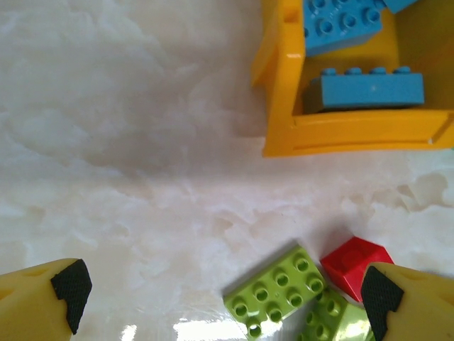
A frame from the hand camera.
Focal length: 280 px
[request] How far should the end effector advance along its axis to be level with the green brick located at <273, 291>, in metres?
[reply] 0.059 m
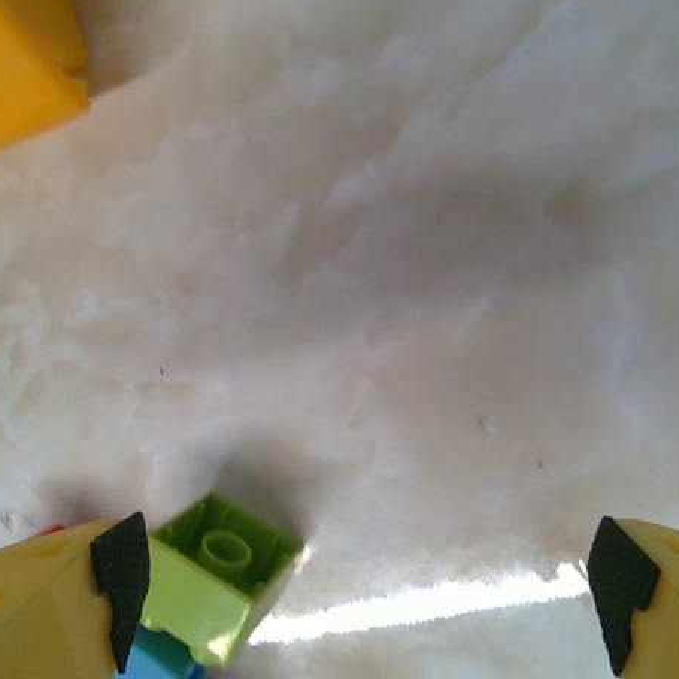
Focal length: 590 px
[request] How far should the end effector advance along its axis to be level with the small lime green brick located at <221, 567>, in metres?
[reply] 0.035 m
